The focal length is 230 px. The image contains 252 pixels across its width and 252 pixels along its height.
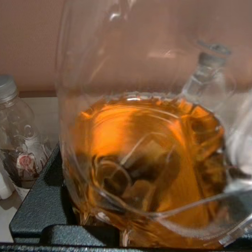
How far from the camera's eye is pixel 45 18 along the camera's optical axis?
29.9 centimetres

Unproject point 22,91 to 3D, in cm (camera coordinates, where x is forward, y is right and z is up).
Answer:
(37.1, -17.3, 5.8)

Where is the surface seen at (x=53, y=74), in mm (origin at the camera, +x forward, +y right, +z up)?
(354, -114, 81)

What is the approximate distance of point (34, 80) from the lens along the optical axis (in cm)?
35.8

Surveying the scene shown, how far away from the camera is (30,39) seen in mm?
317

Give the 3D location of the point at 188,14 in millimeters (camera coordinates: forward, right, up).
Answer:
(300, 80, 145)

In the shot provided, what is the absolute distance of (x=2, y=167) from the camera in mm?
334

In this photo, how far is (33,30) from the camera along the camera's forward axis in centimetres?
30.9

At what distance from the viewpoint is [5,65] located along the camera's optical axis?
340 millimetres

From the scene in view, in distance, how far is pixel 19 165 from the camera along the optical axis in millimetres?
275

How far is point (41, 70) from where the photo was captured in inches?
13.70

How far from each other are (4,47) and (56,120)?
132 mm

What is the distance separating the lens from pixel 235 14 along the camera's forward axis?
303 mm
